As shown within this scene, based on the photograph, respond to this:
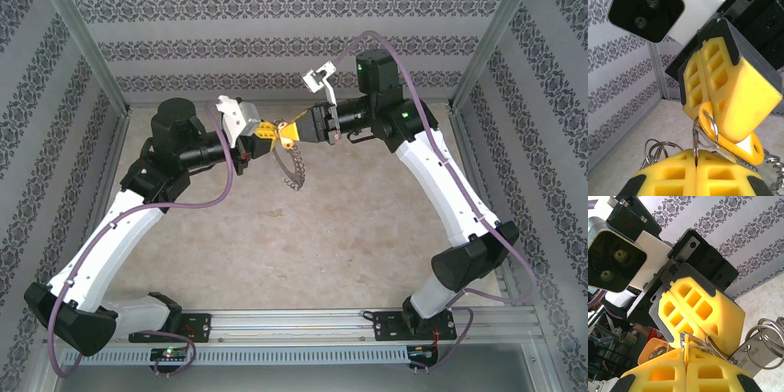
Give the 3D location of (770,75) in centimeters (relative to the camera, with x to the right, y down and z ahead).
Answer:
(4.8, -1.3, 9.0)

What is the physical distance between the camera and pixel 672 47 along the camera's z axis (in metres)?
0.80

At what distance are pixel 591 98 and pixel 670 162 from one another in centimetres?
61.7

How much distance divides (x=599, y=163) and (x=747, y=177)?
0.69 metres

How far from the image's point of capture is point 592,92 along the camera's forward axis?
595mm

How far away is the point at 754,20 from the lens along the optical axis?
0.367ft

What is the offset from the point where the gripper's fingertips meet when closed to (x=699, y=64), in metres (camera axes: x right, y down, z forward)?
(0.003, -0.057, 0.010)

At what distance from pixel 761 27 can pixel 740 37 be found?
3.2 centimetres

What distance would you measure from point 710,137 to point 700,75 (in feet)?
0.14

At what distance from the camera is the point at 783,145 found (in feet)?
1.82

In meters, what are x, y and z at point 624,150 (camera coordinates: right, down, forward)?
(-0.245, 0.210, 0.652)

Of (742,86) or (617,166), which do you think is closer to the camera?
(742,86)

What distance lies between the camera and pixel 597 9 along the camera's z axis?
1.871 ft

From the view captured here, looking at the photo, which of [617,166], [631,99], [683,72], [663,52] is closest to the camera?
[683,72]

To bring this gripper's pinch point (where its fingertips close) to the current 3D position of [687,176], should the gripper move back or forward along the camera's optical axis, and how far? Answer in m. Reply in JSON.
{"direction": "back", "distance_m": 0.030}

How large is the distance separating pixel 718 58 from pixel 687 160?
0.06 metres

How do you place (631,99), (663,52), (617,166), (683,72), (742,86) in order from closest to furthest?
(742,86)
(683,72)
(617,166)
(631,99)
(663,52)

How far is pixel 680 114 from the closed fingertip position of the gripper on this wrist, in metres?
0.70

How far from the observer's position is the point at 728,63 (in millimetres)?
82

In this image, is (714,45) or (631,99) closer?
(714,45)

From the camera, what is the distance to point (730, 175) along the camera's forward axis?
0.222 feet

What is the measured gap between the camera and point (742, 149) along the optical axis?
3.07 inches

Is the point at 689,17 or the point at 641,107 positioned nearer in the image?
the point at 689,17

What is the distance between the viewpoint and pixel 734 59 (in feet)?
0.26

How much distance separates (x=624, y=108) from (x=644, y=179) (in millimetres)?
721

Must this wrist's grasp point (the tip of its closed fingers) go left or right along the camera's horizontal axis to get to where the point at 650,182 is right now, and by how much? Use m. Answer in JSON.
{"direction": "left", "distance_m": 0.019}

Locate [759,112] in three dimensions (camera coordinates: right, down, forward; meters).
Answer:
(0.037, 0.007, 0.078)
